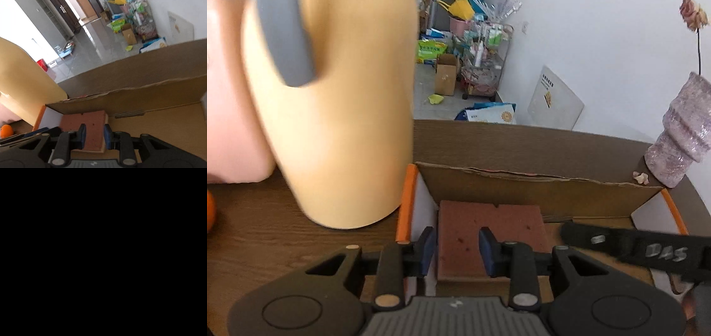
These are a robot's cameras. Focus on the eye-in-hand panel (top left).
the spot at <56, 88> depth value: 29.4 cm
z offset the spot at <13, 114> from the box at pixel <142, 94>: 15.3 cm
estimated depth of the sponge at pixel <92, 119>: 20.2 cm
deeper of the spot at <87, 4> and the orange at pixel <6, 131>: The spot at <87, 4>
